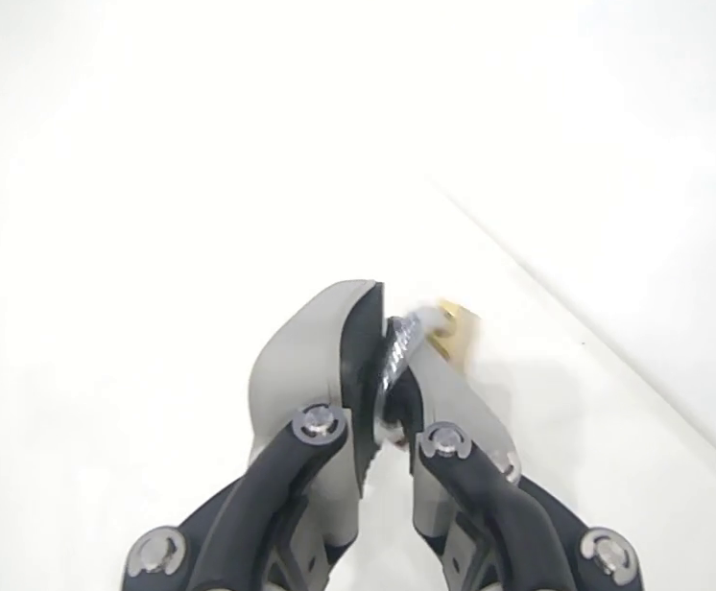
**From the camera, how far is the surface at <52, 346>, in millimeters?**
That's 197 millimeters.

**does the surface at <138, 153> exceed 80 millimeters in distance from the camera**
yes

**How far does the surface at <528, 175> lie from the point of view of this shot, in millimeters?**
Estimated at 168 millimeters.

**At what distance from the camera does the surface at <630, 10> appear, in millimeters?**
Roughly 171 millimeters from the viewpoint.

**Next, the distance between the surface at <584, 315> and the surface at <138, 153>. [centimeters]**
I get 19 centimeters.

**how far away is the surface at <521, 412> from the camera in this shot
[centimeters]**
About 15 centimeters.

